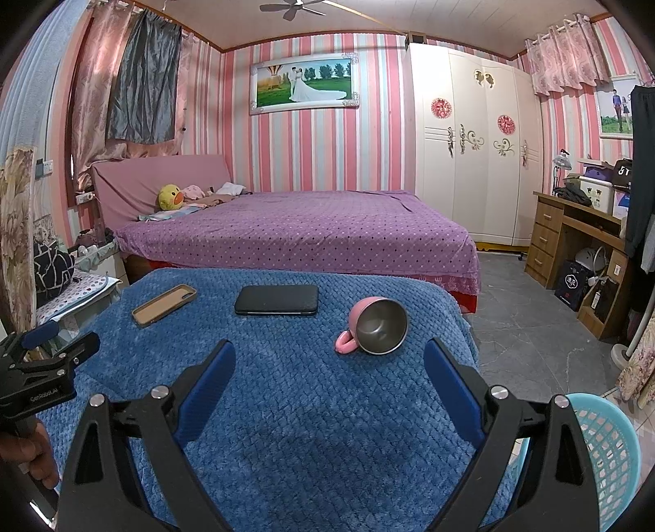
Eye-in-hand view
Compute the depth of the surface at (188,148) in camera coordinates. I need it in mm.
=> 2208 millimeters.
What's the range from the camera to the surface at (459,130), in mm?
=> 1917 millimeters.
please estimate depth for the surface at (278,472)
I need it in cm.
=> 17.8 centimeters.
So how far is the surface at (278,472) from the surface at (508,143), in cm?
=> 291.9 centimeters.
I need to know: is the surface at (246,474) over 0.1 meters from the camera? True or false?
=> True.
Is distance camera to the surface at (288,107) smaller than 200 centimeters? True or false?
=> False.
